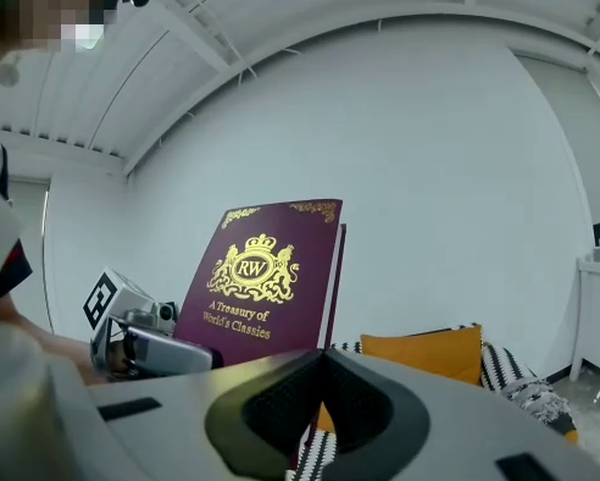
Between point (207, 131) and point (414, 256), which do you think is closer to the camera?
point (414, 256)

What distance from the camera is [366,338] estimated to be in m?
0.702

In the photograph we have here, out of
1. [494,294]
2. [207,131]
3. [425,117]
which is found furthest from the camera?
[207,131]

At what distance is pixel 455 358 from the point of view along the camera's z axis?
47.1 cm

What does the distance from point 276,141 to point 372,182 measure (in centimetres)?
65.4

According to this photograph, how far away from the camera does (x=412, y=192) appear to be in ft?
2.528

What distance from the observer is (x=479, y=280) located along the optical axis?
605 millimetres

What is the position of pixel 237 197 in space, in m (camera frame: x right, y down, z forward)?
(-0.414, -0.286, 1.197)

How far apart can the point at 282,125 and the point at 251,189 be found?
45.3cm

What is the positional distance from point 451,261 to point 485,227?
9.76 inches

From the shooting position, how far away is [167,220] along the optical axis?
155.8 cm

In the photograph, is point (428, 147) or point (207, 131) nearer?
point (428, 147)

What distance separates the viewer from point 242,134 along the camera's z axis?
4.012 feet

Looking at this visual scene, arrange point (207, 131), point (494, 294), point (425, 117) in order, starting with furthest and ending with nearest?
1. point (207, 131)
2. point (425, 117)
3. point (494, 294)

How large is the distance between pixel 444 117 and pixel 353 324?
3.966ft

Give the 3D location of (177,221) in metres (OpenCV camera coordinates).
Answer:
(-1.060, -0.177, 1.482)

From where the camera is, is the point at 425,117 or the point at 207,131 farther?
the point at 207,131

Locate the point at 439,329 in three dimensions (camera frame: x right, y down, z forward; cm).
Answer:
(66.5, 42.1, 66.4)

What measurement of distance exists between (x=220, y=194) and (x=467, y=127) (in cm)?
156.3

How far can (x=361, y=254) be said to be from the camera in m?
0.861

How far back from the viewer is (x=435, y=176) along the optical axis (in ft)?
2.375

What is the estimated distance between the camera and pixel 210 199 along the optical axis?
1.309 m

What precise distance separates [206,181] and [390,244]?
134.7 cm
